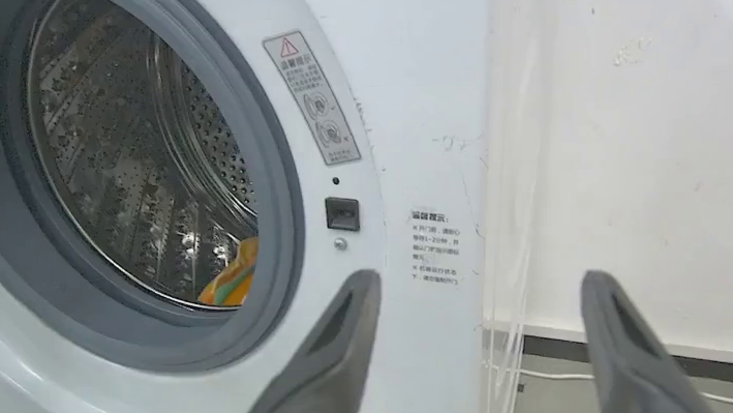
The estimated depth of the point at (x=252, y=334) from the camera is 0.414 metres.
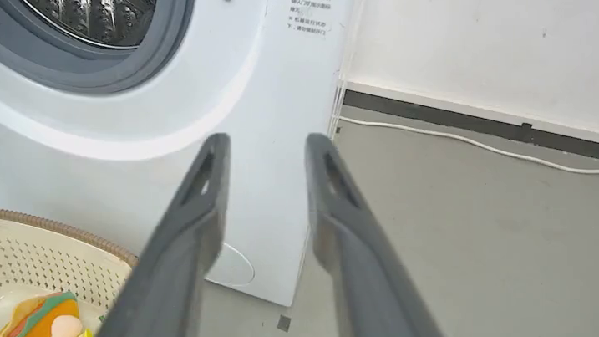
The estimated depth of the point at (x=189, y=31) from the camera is 0.348 metres.
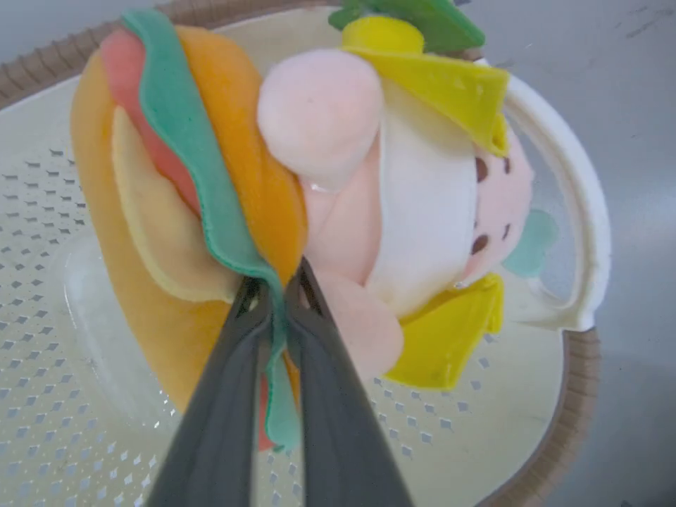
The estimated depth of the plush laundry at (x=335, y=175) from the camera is 0.096 metres.
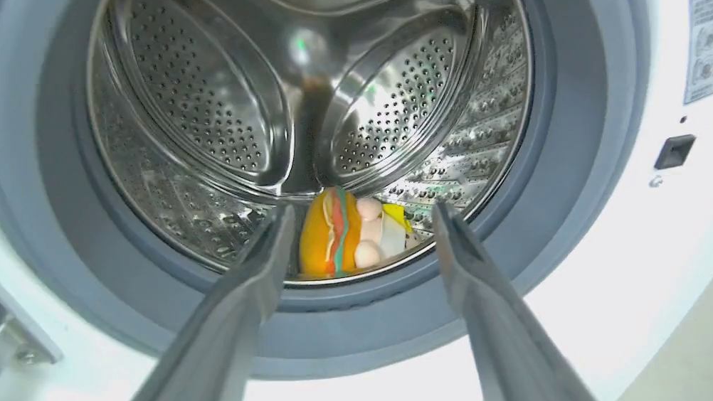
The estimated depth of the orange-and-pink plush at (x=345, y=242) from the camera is 0.397 metres.
